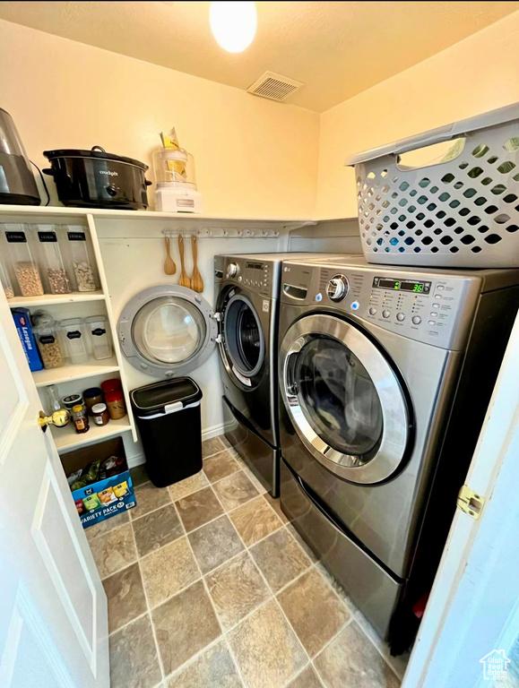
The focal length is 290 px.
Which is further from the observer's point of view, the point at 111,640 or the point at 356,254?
the point at 356,254

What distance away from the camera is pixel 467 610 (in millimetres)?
676

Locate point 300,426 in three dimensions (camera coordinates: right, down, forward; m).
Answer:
(0.17, 0.35, 1.23)

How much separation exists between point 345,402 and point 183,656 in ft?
3.59

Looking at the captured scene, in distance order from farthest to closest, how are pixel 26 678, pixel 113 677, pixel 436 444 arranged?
pixel 113 677, pixel 436 444, pixel 26 678

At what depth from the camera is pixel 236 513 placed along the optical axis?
160cm

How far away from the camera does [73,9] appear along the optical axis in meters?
0.21

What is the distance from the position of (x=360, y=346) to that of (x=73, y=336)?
135cm

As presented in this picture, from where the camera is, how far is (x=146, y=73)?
4.39ft

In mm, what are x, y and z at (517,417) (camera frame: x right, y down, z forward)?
(481, 138, 544)

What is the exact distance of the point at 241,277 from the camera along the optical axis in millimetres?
1453

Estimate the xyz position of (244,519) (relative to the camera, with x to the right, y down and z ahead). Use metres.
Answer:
(-0.08, 0.94, 1.57)

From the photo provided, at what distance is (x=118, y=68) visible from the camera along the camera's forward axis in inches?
50.2

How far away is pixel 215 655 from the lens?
106cm

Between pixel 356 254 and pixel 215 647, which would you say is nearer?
pixel 215 647

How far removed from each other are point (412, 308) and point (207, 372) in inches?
59.9

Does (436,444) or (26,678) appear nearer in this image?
(26,678)

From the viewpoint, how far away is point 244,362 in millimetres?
1738

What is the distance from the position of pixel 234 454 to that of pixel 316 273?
1.51m

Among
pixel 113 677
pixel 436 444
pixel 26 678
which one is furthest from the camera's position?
pixel 113 677

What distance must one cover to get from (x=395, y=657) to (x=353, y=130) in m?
2.38

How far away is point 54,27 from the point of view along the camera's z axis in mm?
322

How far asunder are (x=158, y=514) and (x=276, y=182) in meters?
2.08
